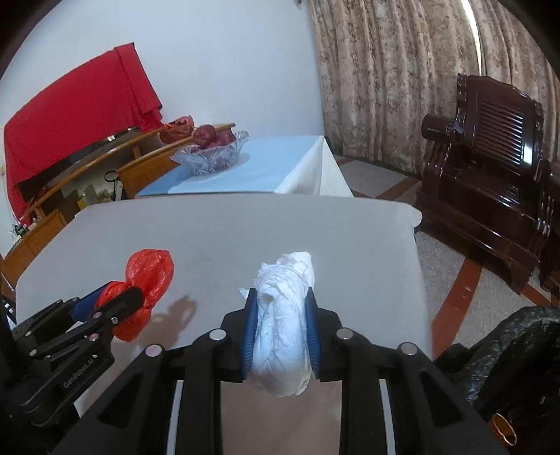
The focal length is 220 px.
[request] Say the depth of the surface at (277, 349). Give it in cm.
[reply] 8.8
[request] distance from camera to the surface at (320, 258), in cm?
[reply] 26.5
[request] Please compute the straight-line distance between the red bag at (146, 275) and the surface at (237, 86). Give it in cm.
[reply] 195.2
